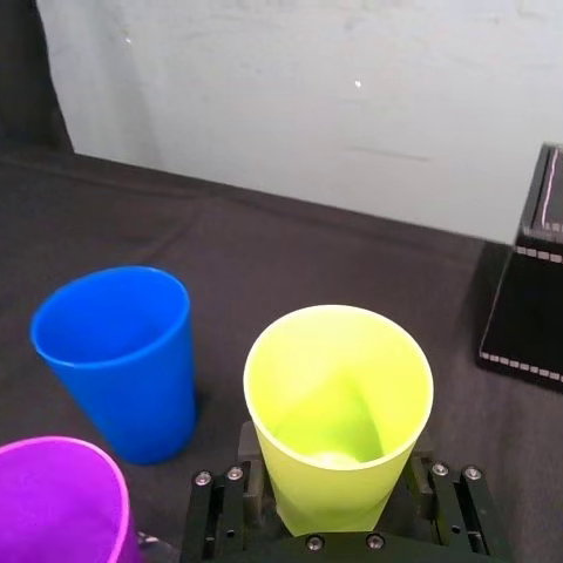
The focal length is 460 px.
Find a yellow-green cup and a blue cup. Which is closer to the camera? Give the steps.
Yellow-green cup: pixel (339, 387), depth ~ 17.5 cm
Blue cup: pixel (113, 333), depth ~ 23.2 cm
Compare the depths: 17.5 < 23.2
Answer: yellow-green cup
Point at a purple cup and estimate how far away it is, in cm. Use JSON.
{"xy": [39, 499], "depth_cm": 15.6}
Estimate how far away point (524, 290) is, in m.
0.235
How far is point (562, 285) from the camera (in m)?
0.224
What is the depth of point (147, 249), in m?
0.383
